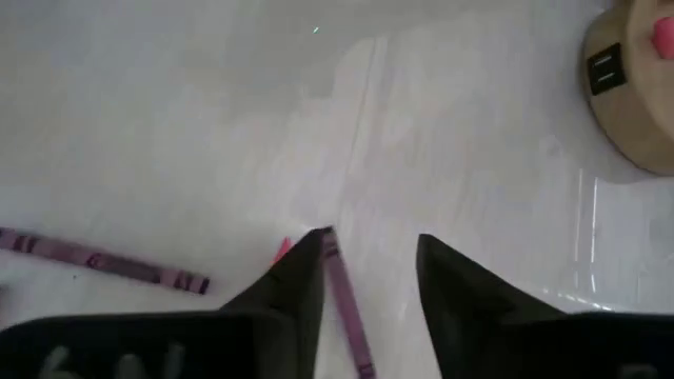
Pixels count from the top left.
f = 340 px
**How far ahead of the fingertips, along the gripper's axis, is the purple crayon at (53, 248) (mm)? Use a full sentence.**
Along the tool axis, the purple crayon at (53, 248) sits beyond the tool tip by 28 mm.

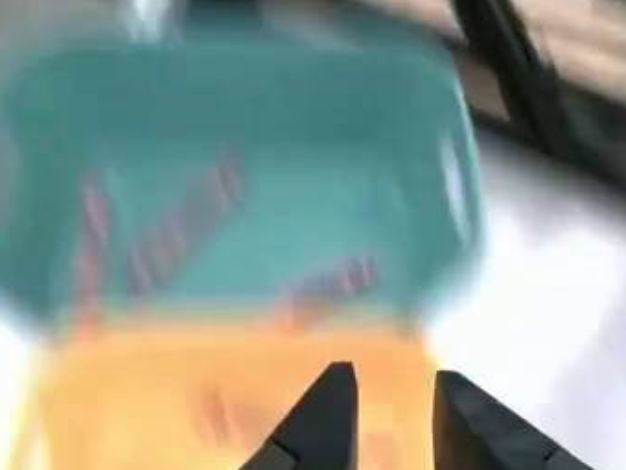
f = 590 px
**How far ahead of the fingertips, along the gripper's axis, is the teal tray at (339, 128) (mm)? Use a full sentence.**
Along the tool axis, the teal tray at (339, 128) sits beyond the tool tip by 226 mm.

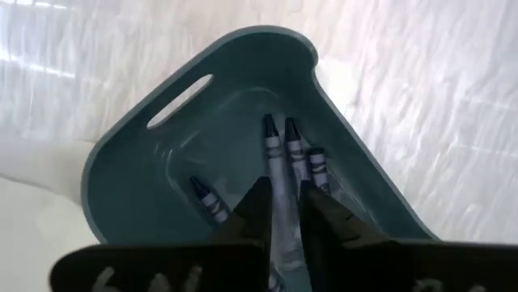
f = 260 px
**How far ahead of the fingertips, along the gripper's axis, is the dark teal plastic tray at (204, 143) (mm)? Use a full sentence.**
Along the tool axis, the dark teal plastic tray at (204, 143) sits beyond the tool tip by 44 mm.

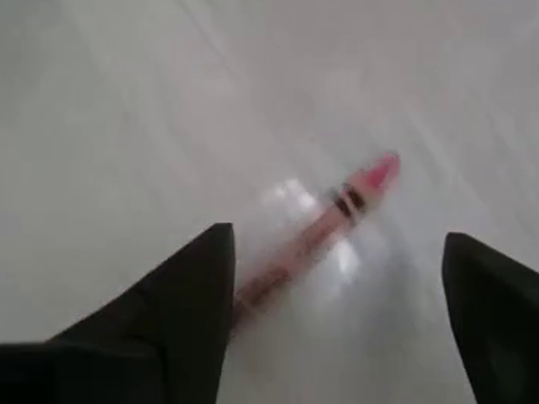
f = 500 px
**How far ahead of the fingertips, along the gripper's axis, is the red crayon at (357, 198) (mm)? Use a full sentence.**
Along the tool axis, the red crayon at (357, 198) sits beyond the tool tip by 34 mm.

